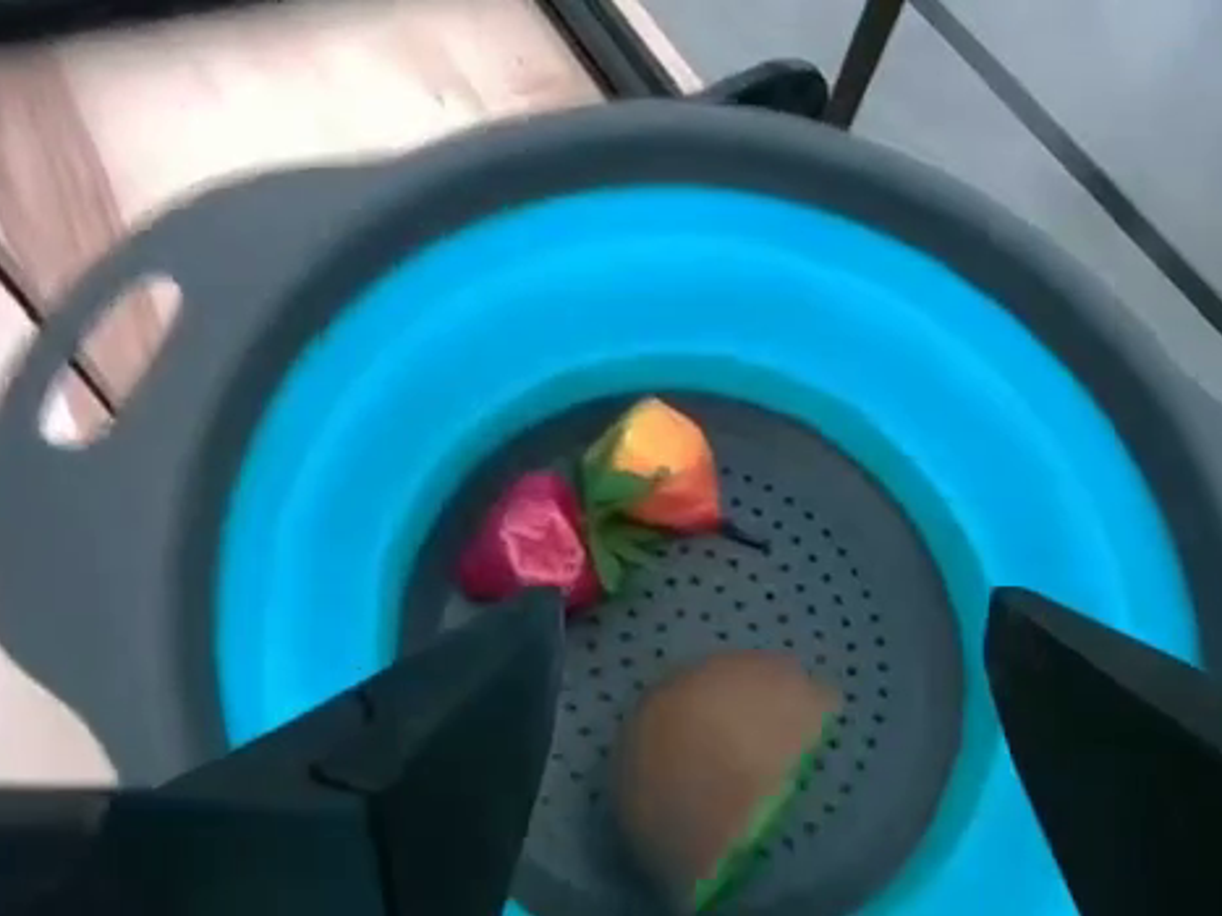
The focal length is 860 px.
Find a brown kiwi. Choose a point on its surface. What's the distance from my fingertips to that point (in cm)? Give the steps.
Where the fingertips would meet: pixel (782, 624), depth ≈ 10.9 cm
Brown kiwi: pixel (718, 747), depth ≈ 16.7 cm
Forward = object depth − fingertip depth = 16.7 − 10.9 = 5.8 cm
Right of the fingertips ≈ -0.7 cm
Down from the fingertips ≈ 3.4 cm
Distance = √(forward² + right² + down²) = √(5.8² + (-0.7)² + 3.4²) = 6.8 cm
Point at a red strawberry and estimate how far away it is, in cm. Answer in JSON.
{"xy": [522, 545], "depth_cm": 19.1}
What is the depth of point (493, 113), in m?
0.35
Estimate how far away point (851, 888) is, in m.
0.19
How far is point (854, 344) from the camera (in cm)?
21.6
